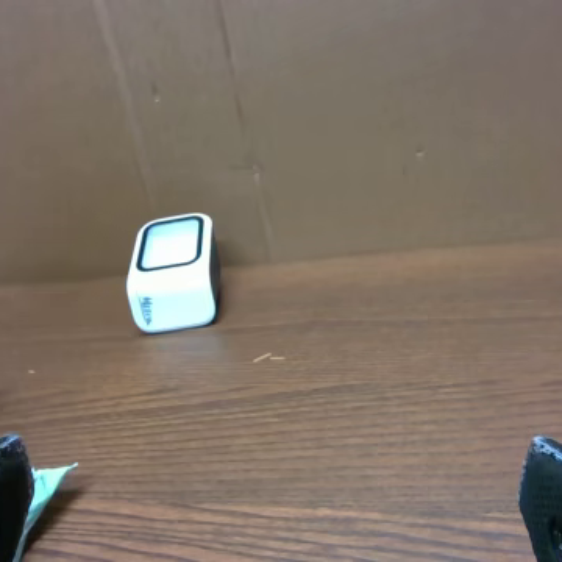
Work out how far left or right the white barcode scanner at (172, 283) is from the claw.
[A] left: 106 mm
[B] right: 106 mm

A

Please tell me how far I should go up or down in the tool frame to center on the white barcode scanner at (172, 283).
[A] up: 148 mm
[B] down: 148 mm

B

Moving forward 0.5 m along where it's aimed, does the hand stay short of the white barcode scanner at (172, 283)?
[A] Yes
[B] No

B

